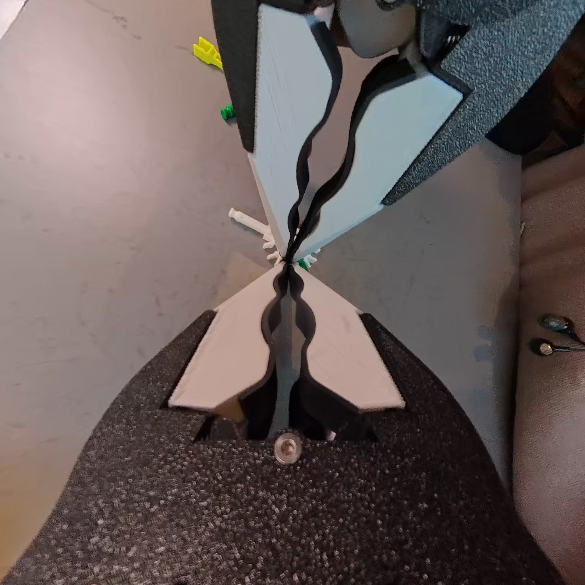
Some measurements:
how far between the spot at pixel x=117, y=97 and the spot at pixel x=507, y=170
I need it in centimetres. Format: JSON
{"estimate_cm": 33.2}
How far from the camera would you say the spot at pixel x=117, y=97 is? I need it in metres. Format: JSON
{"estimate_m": 0.145}
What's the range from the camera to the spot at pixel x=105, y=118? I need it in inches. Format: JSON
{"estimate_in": 5.6}
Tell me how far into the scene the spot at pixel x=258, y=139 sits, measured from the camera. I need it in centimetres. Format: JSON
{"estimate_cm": 9.3}
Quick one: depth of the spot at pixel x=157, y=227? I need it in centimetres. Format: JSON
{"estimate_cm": 14.1}
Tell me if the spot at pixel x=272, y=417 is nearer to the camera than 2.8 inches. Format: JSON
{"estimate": false}
